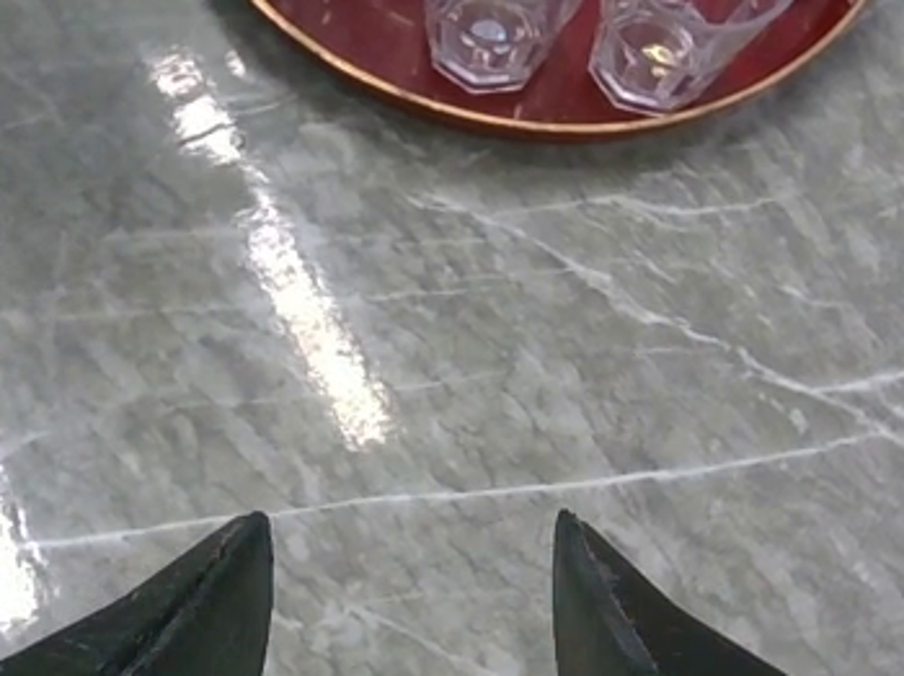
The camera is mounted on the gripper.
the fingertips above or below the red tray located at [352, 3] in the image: below
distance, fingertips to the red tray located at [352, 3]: 30.0 centimeters
